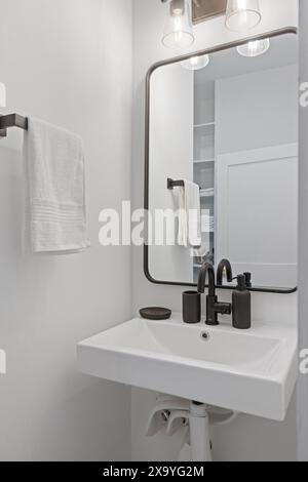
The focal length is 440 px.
Query: What is the maximum extent of the dark soap dish? I need it in m. Round it.
Result: 0.1 meters
Query: Looking at this picture, how long is the black soap dispenser? I need it in m. Round it.
Result: 0.2 meters
Query: I'm curious how long the wall mounted mirror is. I need it in m. Round it.
Result: 0.9 meters
Query: teleop here, will the white plumbing pipe under sink at pixel column 199, row 433 fit between the pads at 0.03 meters open? Write 1 for yes and 0 for no.
Result: 0
